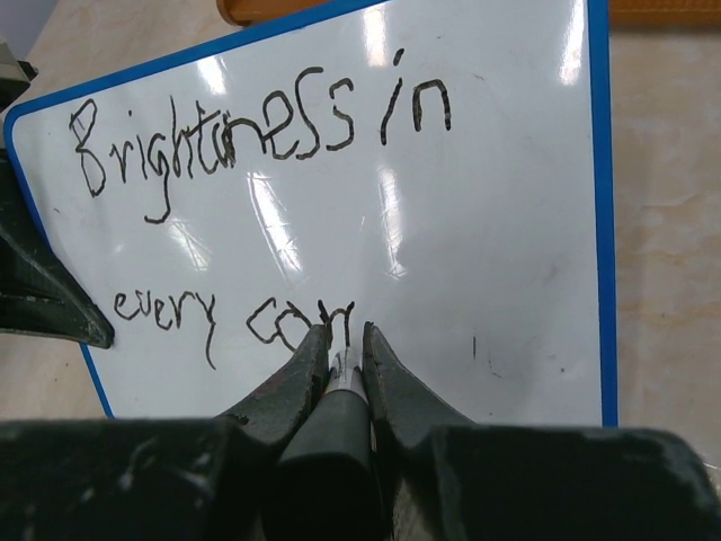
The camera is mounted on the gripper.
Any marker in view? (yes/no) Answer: Yes.
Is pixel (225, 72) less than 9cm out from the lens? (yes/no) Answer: No.
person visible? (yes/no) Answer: No.
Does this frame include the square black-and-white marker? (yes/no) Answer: No.
